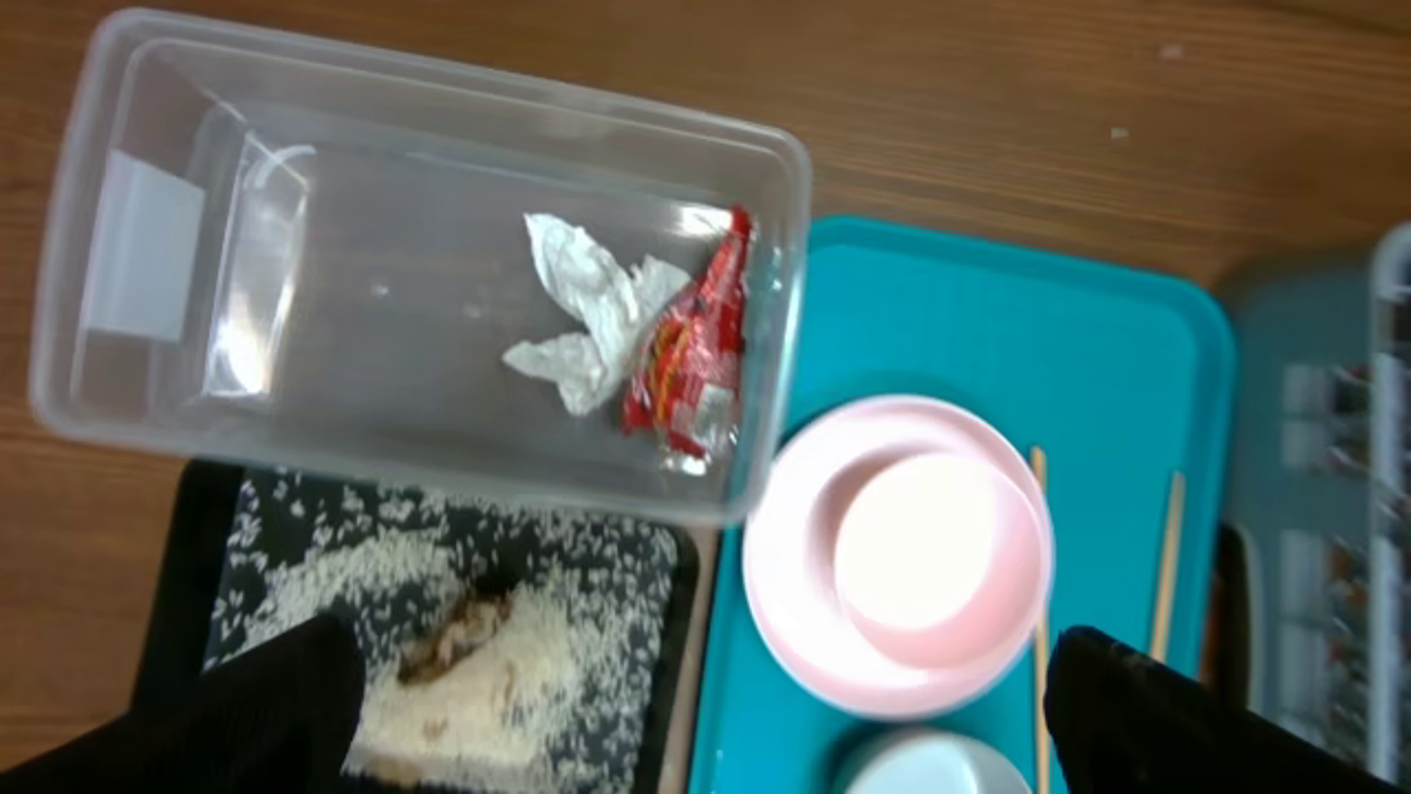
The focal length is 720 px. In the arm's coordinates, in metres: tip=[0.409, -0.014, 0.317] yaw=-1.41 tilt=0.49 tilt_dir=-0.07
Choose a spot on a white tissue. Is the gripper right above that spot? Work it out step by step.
White tissue: pixel (614, 298)
Where the gripper would land: (638, 471)
Gap right in the picture ≈ -0.015 m
Gap up in the picture ≈ 0.097 m
Picture right, in the arm's axes = (cos(yaw), sin(yaw)) = (cos(-1.41), sin(-1.41)) = (0.160, -0.987)
Picture up, in the arm's axes = (-sin(yaw), cos(yaw)) = (0.987, 0.160)
Move = gap right * picture right + gap up * picture up = -0.015 * (0.160, -0.987) + 0.097 * (0.987, 0.160) = (0.093, 0.030) m
Target = tip + move = (0.409, -0.014) + (0.093, 0.030) = (0.502, 0.016) m
Length of the move = sqrt(0.093^2 + 0.030^2) = 0.098 m
Lined up (within 0.02 m)? 0.098 >= 0.02, so no
